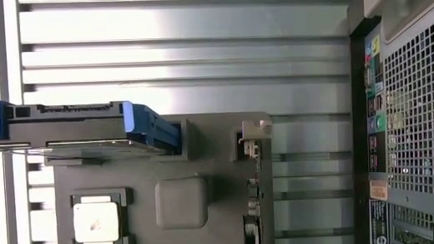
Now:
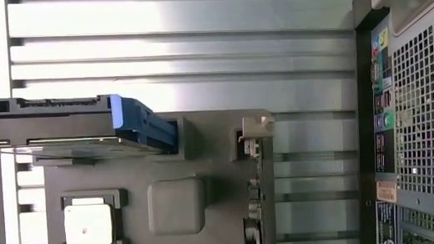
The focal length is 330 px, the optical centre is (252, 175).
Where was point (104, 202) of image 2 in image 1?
[111, 200]
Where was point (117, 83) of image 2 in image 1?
[121, 87]
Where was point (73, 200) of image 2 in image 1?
[82, 199]
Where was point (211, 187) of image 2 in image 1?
[213, 186]
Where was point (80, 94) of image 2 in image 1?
[91, 99]
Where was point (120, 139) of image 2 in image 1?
[130, 142]
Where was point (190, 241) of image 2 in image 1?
[193, 238]
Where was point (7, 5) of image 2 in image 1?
[19, 13]
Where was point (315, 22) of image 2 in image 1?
[311, 29]
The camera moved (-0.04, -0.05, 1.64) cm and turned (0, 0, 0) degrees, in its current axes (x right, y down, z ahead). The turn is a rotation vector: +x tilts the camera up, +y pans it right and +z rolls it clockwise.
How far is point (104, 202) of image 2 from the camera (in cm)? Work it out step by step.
Same point in image 1: (111, 200)
Lens distortion: small
Without the rotation = (111, 200) rotated by (0, 0, 0) degrees = (111, 200)
Parallax in x = 111 - 104 = 7 px, too small to triangulate
Estimated depth: about 29.9 cm
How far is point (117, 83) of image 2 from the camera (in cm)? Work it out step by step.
Same point in image 1: (121, 87)
Lens distortion: small
Without the rotation = (121, 87) rotated by (0, 0, 0) degrees = (121, 87)
Parallax in x = 121 - 117 = 4 px, too small to triangulate
Estimated depth: about 31.7 cm
